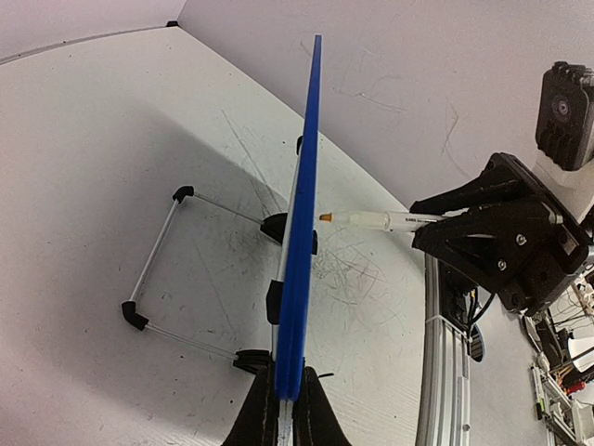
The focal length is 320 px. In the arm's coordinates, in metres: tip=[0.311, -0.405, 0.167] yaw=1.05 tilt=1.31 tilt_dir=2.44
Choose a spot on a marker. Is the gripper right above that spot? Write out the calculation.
Marker: at (403, 222)
Spot straight below the gripper: (170, 422)
Error right in the image ≈ 0.053 m
Error up in the image ≈ 0.079 m
Image right, in the arm's axes = (cos(yaw), sin(yaw)) = (cos(1.05), sin(1.05)) = (0.498, 0.867)
Image up, in the arm's axes = (-sin(yaw), cos(yaw)) = (-0.867, 0.498)
Move = error right × image right + error up × image up = 0.053 × (0.498, 0.867) + 0.079 × (-0.867, 0.498) = (-0.042, 0.085) m
Goal = tip + move = (0.311, -0.405) + (-0.042, 0.085) = (0.269, -0.320) m
Length of the move = √((-0.042)² + 0.085²) = 0.095 m
Lined up (within 0.02 m)? 0.095 ≥ 0.02, so no
